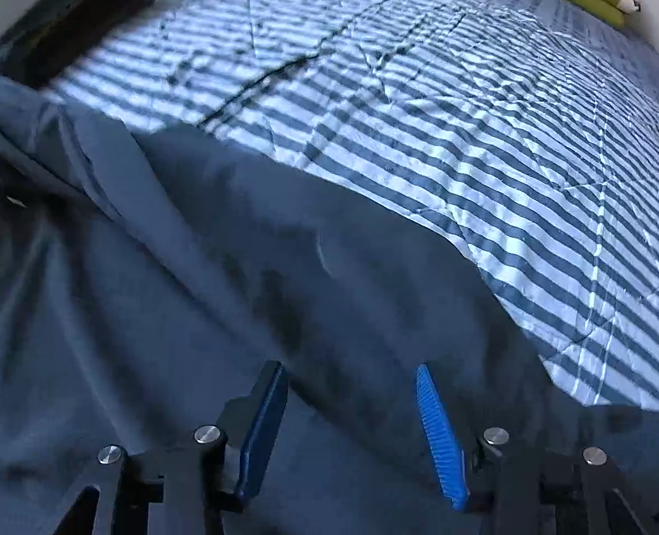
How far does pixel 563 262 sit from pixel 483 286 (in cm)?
7.8

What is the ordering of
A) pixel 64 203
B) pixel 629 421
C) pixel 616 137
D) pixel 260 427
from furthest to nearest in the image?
pixel 616 137
pixel 64 203
pixel 629 421
pixel 260 427

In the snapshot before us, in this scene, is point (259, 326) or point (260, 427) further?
point (259, 326)

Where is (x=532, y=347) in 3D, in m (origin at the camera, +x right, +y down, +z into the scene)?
(0.110, 0.044, 0.162)

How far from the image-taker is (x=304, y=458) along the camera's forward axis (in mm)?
135

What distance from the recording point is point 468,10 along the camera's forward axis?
38.1cm

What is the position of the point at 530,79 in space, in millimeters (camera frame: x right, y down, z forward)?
(220, -214, 296)

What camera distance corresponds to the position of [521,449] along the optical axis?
6.2cm

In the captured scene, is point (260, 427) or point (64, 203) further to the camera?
point (64, 203)

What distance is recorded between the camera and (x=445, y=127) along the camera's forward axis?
0.24 meters

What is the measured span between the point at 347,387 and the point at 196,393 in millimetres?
70

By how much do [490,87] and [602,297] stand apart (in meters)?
0.22

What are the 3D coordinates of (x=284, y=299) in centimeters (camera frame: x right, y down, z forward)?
(-2.1, 1.5, 16.3)

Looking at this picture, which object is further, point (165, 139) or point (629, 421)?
point (165, 139)

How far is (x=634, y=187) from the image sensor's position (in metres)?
0.24

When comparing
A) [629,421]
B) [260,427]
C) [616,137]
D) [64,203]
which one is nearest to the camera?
[260,427]

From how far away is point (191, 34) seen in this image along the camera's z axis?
12.33 inches

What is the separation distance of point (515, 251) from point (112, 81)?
40.8 centimetres

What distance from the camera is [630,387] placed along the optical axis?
0.16 metres

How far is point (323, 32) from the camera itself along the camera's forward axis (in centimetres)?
30.6

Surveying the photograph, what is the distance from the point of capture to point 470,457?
6.5 centimetres

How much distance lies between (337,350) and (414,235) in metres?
0.07

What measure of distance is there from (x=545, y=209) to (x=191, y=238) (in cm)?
23.3
